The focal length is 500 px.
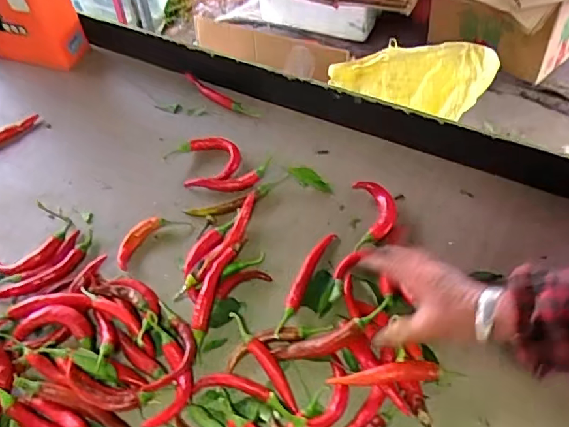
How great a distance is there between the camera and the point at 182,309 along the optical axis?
57.8 centimetres

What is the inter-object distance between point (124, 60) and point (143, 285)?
0.46 metres

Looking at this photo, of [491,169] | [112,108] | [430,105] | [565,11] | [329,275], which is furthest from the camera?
[565,11]

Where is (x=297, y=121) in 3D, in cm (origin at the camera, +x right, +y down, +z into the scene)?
(2.0, -13.6, 74.2)

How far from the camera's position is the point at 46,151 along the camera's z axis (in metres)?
0.75

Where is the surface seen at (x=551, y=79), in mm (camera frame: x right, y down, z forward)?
(1009, -504, 1892)

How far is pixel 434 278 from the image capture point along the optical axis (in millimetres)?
489

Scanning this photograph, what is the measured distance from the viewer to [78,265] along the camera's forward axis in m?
0.63

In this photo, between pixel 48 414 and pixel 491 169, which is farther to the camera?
pixel 491 169

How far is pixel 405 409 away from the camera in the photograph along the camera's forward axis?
475 millimetres

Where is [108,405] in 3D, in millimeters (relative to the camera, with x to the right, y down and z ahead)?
(-172, 188, 491)

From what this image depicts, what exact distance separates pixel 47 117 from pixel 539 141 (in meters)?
1.56

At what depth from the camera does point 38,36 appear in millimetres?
825

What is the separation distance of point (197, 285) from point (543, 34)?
165.3 centimetres

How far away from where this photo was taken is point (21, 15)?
2.617 feet

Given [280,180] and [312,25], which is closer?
[280,180]

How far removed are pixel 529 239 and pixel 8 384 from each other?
1.967 feet

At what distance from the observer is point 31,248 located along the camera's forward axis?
0.64 meters

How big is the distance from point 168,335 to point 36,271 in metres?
0.20

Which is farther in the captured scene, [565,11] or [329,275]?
[565,11]

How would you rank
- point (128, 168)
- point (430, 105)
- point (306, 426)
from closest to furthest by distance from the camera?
1. point (306, 426)
2. point (128, 168)
3. point (430, 105)

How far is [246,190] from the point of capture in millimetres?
660

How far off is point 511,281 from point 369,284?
0.16 meters
